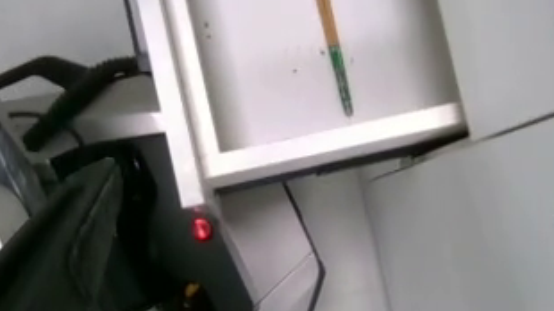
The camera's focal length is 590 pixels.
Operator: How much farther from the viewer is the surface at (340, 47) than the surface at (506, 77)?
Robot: 0.208 m.
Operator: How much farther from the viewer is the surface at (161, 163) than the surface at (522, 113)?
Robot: 0.363 m.
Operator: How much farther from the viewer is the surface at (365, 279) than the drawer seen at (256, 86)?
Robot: 0.268 m.
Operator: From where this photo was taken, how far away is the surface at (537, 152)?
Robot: 0.354 m.
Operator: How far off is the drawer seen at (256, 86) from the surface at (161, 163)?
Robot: 0.183 m.
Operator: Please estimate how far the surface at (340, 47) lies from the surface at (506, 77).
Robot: 0.232 m.
